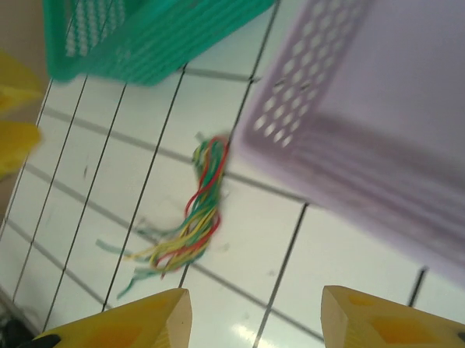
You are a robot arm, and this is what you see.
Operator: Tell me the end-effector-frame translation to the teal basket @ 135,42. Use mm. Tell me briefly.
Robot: Estimate: 109 mm to the left, 69 mm up and 248 mm forward.
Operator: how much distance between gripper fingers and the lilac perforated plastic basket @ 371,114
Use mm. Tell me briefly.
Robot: roughly 207 mm
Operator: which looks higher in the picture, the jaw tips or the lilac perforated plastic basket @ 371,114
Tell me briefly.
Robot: The lilac perforated plastic basket @ 371,114 is higher in the picture.
